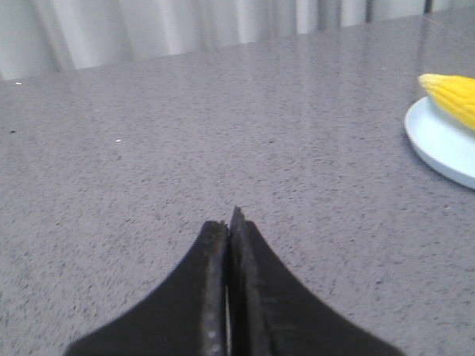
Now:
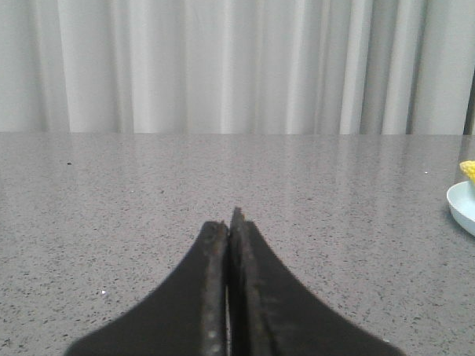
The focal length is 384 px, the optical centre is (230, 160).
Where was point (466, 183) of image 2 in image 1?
[425, 100]
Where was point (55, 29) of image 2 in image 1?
out of view
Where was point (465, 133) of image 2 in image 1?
[426, 11]
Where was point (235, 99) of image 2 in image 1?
[179, 13]
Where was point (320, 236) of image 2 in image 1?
[284, 193]
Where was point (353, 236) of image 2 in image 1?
[317, 187]
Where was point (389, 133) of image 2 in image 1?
[348, 23]
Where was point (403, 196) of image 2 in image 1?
[364, 120]
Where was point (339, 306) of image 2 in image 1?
[307, 281]
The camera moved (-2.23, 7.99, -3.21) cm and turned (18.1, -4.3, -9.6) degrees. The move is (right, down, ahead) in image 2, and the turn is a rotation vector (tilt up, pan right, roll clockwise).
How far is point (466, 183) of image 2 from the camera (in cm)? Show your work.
Same point in image 1: (425, 100)
Lens distortion: small
With the camera's turn undone = (425, 100) rotated by (-18.1, 4.3, 9.6) degrees = (463, 260)
Shift in y = 260 − 183 = 77 px
Pixels from centre = 260 − 160 = 100 px
Depth = (focal length × move down − pixels from centre × move ahead) ÷ shift = (384 × 7.99 − 100 × (-3.21)) ÷ 77 = (3068.16 − (-321)) ÷ 77 = 3389.16 ÷ 77 = 44.0 cm
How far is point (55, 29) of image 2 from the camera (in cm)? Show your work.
Same point in image 1: out of view, so can't triangulate
Depth ≈ 72.3 cm
